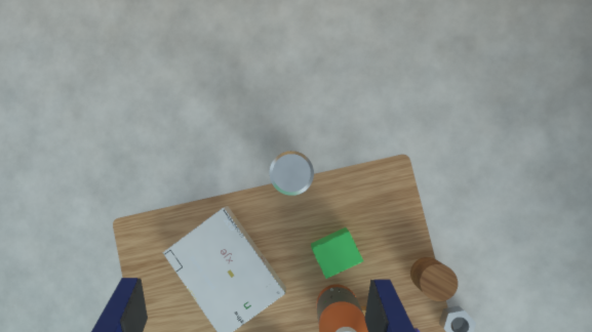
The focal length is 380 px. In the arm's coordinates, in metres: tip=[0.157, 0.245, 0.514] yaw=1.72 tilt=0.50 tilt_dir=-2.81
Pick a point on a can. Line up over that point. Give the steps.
Can: at (291, 172)
Spot straight below the gripper: (290, 210)
Gap right in the picture ~ 0.005 m
Gap up in the picture ~ 0.055 m
Picture right, in the arm's axes = (cos(yaw), sin(yaw)) = (cos(1.72), sin(1.72)) = (-0.149, 0.989)
Picture up, in the arm's axes = (-sin(yaw), cos(yaw)) = (-0.989, -0.149)
Move = gap right * picture right + gap up * picture up = 0.005 * (-0.149, 0.989) + 0.055 * (-0.989, -0.149) = (-0.055, -0.003) m
Goal = tip + move = (0.157, 0.245) + (-0.055, -0.003) = (0.102, 0.242) m
Length of the move = sqrt((-0.055)**2 + (-0.003)**2) = 0.055 m
Lined up before moving (within 0.02 m)? 0.055 >= 0.02, so no
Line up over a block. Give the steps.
Block: at (337, 252)
Spot straight below the gripper: (290, 210)
Gap right in the picture ~ 0.066 m
Gap up in the picture ~ -0.054 m
Picture right, in the arm's axes = (cos(yaw), sin(yaw)) = (cos(1.72), sin(1.72)) = (-0.149, 0.989)
Picture up, in the arm's axes = (-sin(yaw), cos(yaw)) = (-0.989, -0.149)
Move = gap right * picture right + gap up * picture up = 0.066 * (-0.149, 0.989) + (-0.054) * (-0.989, -0.149) = (0.044, 0.073) m
Goal = tip + move = (0.157, 0.245) + (0.044, 0.073) = (0.201, 0.318) m
Length of the move = sqrt(0.044**2 + 0.073**2) = 0.085 m
Lined up before moving (within 0.02 m)? 0.085 >= 0.02, so no
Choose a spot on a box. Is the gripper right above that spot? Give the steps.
Box: at (225, 272)
Spot straight below the gripper: (290, 210)
Gap right in the picture ~ -0.093 m
Gap up in the picture ~ -0.088 m
Picture right, in the arm's axes = (cos(yaw), sin(yaw)) = (cos(1.72), sin(1.72)) = (-0.149, 0.989)
Picture up, in the arm's axes = (-sin(yaw), cos(yaw)) = (-0.989, -0.149)
Move = gap right * picture right + gap up * picture up = -0.093 * (-0.149, 0.989) + (-0.088) * (-0.989, -0.149) = (0.101, -0.079) m
Goal = tip + move = (0.157, 0.245) + (0.101, -0.079) = (0.258, 0.166) m
Length of the move = sqrt(0.101**2 + (-0.079)**2) = 0.128 m
Lined up (within 0.02 m)? 0.128 >= 0.02, so no
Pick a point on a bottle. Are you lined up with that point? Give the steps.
Bottle: at (341, 321)
Spot straight below the gripper: (290, 210)
Gap right in the picture ~ 0.065 m
Gap up in the picture ~ -0.122 m
Picture right, in the arm's axes = (cos(yaw), sin(yaw)) = (cos(1.72), sin(1.72)) = (-0.149, 0.989)
Picture up, in the arm's axes = (-sin(yaw), cos(yaw)) = (-0.989, -0.149)
Move = gap right * picture right + gap up * picture up = 0.065 * (-0.149, 0.989) + (-0.122) * (-0.989, -0.149) = (0.111, 0.082) m
Goal = tip + move = (0.157, 0.245) + (0.111, 0.082) = (0.268, 0.327) m
Length of the move = sqrt(0.111**2 + 0.082**2) = 0.138 m
Lined up (within 0.02 m)? 0.138 >= 0.02, so no
